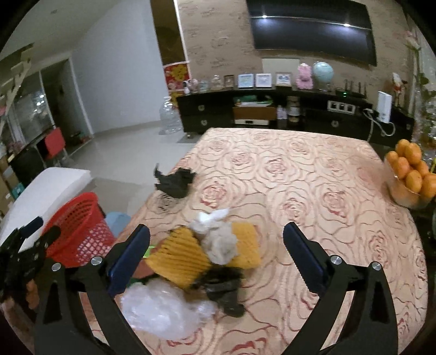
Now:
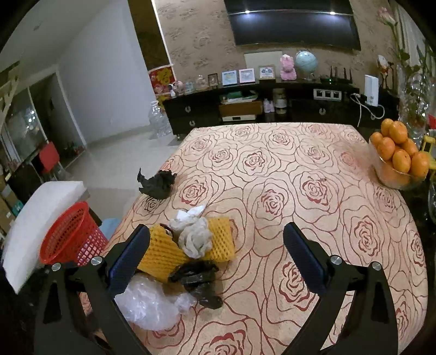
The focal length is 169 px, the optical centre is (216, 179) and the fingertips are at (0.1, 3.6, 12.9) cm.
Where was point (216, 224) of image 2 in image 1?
[239, 229]
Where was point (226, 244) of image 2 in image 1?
[250, 251]
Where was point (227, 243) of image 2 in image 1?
[251, 249]
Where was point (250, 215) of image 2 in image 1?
[273, 222]
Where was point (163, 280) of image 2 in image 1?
[185, 287]
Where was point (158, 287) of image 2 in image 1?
[179, 294]
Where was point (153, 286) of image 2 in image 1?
[175, 293]
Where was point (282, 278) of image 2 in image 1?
[303, 286]
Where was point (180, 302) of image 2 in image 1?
[201, 310]
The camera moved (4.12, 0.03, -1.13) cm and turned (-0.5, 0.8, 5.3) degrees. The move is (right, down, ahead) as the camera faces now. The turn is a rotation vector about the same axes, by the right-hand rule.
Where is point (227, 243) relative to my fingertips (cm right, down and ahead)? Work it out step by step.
In image 1: (251, 249)
Lens distortion: too large to triangulate
Depth by eye ≈ 23.4 cm
Right of the camera ≈ 1.6 cm
Down from the camera ≈ 9.2 cm
Offset = (right, down, depth) - fingertips = (1.6, 9.2, 23.4) - (0.1, 3.6, 12.9) = (1.5, 5.6, 10.5) cm
Would the fingertips close on that exact spot? no
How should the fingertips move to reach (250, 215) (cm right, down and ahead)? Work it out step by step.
In image 1: (273, 222)
Lens distortion: too large to triangulate
Depth by eye ≈ 28.6 cm
Right of the camera ≈ 5.9 cm
Down from the camera ≈ 6.2 cm
Offset = (right, down, depth) - fingertips = (5.9, 6.2, 28.6) - (0.1, 3.6, 12.9) = (5.8, 2.6, 15.7) cm
Would the fingertips close on that exact spot? no
